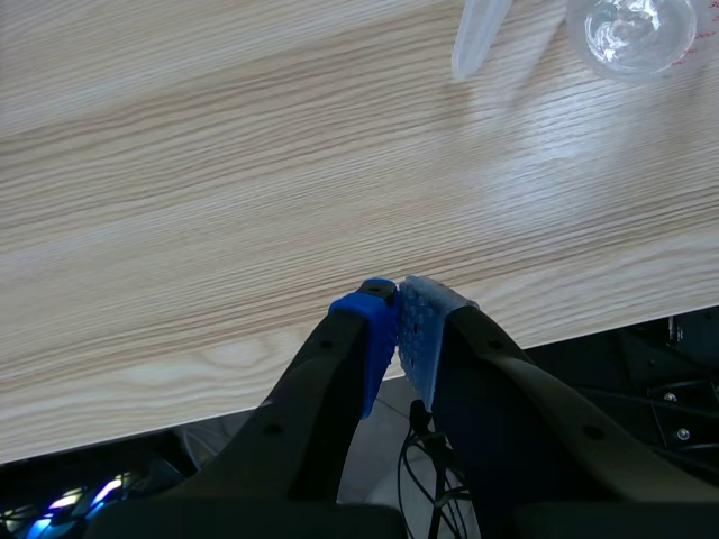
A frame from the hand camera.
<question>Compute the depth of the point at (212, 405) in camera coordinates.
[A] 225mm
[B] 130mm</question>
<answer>A</answer>
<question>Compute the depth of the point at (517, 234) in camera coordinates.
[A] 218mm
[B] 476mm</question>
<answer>A</answer>
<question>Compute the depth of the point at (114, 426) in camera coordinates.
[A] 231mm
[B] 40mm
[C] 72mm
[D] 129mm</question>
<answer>A</answer>
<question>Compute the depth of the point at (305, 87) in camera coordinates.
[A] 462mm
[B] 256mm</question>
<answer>B</answer>
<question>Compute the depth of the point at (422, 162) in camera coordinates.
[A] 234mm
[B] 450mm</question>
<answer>A</answer>
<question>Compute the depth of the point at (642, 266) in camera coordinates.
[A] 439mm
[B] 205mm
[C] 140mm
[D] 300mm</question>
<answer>B</answer>
